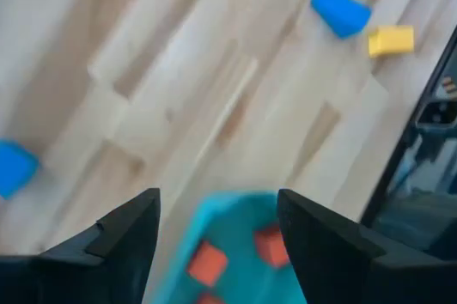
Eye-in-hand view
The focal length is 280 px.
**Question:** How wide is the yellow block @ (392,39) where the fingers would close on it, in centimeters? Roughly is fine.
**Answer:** Roughly 3cm

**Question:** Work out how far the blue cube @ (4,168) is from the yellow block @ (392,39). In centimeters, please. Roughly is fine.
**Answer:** Roughly 43cm

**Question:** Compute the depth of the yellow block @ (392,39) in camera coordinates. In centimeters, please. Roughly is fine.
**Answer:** Roughly 34cm

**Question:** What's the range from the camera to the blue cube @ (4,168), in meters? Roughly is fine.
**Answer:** Roughly 0.20m

